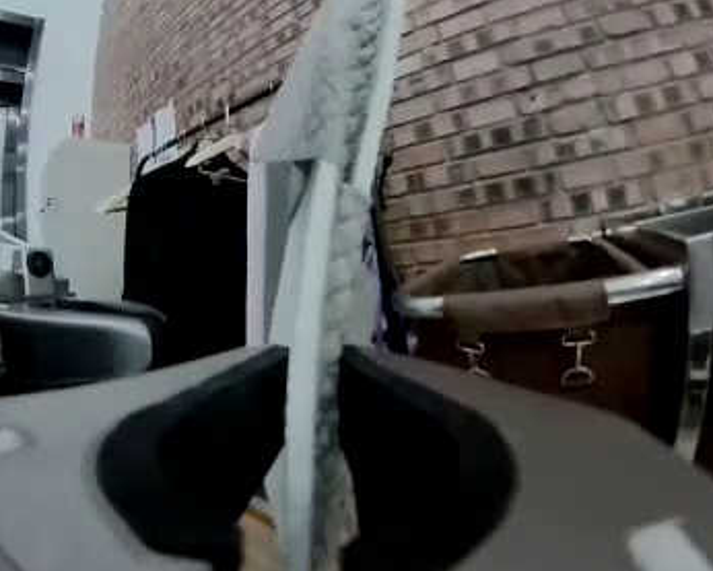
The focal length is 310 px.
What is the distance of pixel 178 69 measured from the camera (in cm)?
110.8

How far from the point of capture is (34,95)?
52.87 inches

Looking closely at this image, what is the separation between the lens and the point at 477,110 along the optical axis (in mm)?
636

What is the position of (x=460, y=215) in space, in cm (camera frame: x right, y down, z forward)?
(25.1, -15.8, 72.2)

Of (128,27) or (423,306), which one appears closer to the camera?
(423,306)

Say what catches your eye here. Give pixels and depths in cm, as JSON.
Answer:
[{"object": "slipper", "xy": [328, 264], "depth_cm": 10.0}]

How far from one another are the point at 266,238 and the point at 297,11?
905 mm

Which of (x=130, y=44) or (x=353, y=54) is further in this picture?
(x=130, y=44)

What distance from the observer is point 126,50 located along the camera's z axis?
135.1 centimetres

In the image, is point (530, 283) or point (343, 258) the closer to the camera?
point (343, 258)

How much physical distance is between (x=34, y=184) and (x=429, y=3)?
9.188 ft

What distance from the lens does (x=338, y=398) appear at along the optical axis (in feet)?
0.346

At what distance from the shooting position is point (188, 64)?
106.6cm

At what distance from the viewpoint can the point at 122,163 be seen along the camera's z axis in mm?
1397

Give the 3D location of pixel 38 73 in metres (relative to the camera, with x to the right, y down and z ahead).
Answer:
(-2.540, -1.502, 1.308)

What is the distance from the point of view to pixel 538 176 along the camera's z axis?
619 millimetres

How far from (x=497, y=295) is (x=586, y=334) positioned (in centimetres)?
9.1

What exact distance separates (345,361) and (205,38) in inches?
61.26
